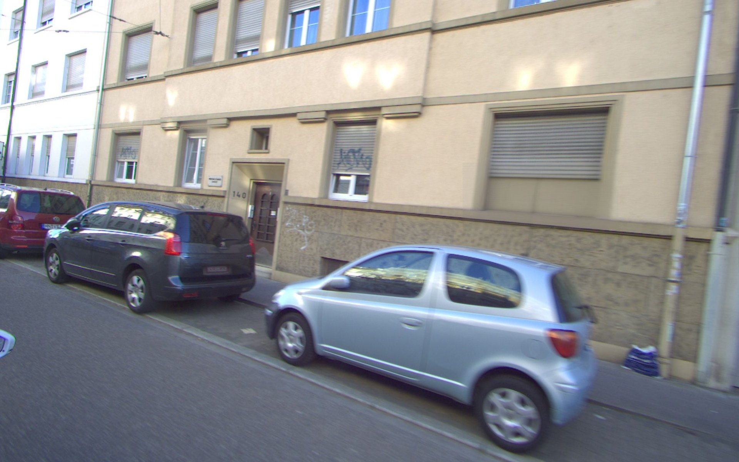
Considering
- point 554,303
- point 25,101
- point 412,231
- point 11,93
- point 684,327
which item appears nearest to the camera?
point 554,303

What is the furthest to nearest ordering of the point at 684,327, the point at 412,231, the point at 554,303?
the point at 412,231, the point at 684,327, the point at 554,303

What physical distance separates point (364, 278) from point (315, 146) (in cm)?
564

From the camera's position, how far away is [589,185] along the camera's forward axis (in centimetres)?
634

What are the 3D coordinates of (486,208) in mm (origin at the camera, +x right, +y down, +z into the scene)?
(2133, -575, 7027)

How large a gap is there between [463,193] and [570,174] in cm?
180

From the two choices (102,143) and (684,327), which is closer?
(684,327)

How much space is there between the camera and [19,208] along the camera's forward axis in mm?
8140

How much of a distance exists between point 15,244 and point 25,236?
8.9 inches

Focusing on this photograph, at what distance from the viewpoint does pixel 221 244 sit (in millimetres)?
5920

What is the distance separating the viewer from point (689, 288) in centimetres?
528

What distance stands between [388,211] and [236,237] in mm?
3023

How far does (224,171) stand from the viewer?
415 inches

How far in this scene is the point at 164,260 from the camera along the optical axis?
5.29m

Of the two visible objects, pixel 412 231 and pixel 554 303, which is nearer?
pixel 554 303

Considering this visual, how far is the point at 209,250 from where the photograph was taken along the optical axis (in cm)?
569

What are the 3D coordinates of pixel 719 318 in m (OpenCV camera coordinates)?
(4.73, 1.02, 5.15)

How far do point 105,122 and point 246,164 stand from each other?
26.5 ft

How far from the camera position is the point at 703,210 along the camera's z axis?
5288 mm

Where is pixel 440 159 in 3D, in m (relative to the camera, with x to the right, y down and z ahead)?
(1.33, -1.51, 7.29)

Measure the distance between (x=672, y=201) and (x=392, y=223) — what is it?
451 centimetres

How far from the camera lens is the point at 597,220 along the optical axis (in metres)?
5.90

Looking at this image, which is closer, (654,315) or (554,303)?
(554,303)
